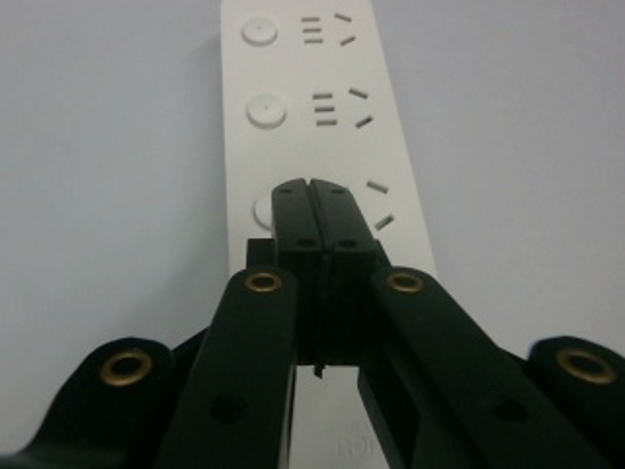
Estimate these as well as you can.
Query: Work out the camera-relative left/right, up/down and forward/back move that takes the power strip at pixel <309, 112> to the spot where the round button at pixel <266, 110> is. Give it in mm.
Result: Left: 17 mm, up: 0 mm, back: 2 mm
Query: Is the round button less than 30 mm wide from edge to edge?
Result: Yes
